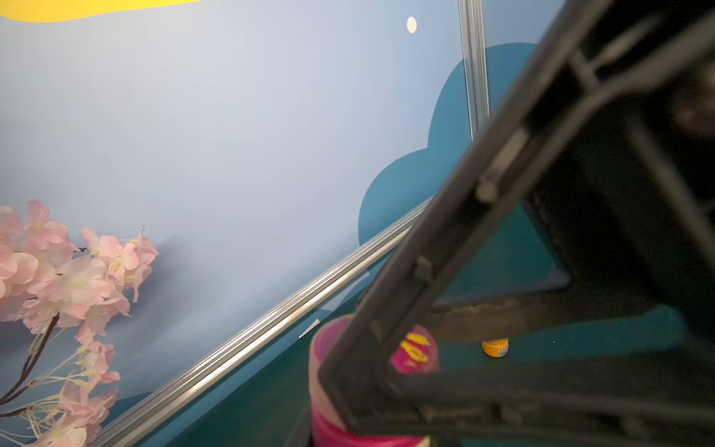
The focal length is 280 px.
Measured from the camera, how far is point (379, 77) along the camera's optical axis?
0.503 meters

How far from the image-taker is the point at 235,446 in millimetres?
363

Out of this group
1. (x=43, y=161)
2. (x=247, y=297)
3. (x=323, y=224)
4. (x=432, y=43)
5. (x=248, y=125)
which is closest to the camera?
(x=43, y=161)

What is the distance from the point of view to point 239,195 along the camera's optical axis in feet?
1.378

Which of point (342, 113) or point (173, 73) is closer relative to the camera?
point (173, 73)

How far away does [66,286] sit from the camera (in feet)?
0.720

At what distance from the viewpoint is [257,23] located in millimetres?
387

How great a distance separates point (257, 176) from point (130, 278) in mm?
207

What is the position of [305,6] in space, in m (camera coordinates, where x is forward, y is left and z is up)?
(0.414, 0.073, 0.287)

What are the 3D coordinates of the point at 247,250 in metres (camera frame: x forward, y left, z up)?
(0.444, 0.172, -0.042)

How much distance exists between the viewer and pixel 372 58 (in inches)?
19.19

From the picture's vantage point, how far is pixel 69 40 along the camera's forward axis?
302 millimetres

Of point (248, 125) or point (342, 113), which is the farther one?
point (342, 113)

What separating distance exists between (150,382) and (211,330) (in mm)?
98

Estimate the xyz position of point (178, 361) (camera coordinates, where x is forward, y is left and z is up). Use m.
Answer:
(0.418, 0.269, -0.194)

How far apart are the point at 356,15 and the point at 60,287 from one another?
48.1 cm

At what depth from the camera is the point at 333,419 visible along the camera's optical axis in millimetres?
63

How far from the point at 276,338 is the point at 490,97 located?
0.643 m

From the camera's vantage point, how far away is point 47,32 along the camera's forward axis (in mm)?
294

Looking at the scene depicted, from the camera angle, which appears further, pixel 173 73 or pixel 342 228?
pixel 342 228

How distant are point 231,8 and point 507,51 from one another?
502 millimetres

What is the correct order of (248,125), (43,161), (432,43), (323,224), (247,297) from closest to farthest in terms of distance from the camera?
(43,161) < (248,125) < (247,297) < (323,224) < (432,43)

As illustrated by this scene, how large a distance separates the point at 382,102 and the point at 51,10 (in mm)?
408
